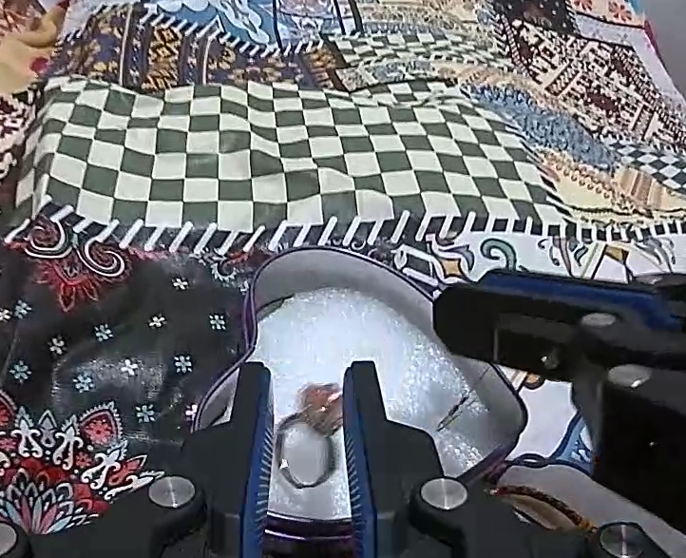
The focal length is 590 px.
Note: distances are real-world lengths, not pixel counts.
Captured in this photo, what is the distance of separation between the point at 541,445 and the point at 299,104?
0.206 metres

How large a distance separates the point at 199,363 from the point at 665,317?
0.484 feet

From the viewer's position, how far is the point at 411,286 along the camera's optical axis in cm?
20.2

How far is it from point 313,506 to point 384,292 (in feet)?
0.272

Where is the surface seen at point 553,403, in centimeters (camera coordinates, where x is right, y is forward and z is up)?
(8.4, 21.9, -5.0)

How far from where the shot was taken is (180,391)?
0.624 ft

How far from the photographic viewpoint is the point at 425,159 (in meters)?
0.268

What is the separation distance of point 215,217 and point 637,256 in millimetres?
195

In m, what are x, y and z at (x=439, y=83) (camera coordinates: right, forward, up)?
(0.071, 0.402, 0.140)

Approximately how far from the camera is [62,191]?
0.215 metres

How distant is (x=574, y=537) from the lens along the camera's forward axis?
0.243 ft

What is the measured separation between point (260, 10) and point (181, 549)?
20.63 inches

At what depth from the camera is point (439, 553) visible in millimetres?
71

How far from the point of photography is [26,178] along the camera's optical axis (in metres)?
0.225

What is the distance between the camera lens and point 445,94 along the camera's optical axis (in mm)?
377

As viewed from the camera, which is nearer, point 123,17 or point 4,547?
point 4,547

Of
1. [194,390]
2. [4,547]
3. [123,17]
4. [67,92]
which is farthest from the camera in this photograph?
[123,17]

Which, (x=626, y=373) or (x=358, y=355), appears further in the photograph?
(x=358, y=355)

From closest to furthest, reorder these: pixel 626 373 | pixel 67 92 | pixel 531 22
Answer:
pixel 626 373 < pixel 67 92 < pixel 531 22

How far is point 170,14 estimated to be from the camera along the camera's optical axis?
43.6 cm

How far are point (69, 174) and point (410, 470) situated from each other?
19.7 centimetres

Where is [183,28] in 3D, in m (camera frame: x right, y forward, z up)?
(-0.132, 0.442, 0.207)

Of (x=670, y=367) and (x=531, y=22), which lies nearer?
(x=670, y=367)
